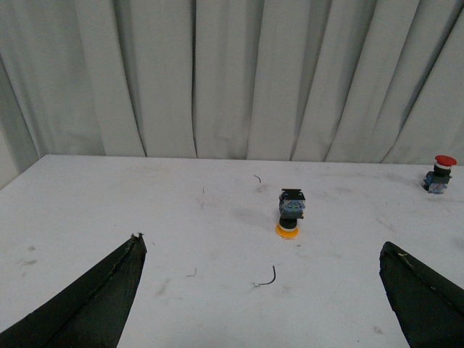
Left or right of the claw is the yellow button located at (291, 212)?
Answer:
Right
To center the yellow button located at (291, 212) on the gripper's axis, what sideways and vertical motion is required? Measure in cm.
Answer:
8.3 centimeters right; 20.1 centimeters down
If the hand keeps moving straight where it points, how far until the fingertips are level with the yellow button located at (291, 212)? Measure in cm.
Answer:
28.5 centimeters
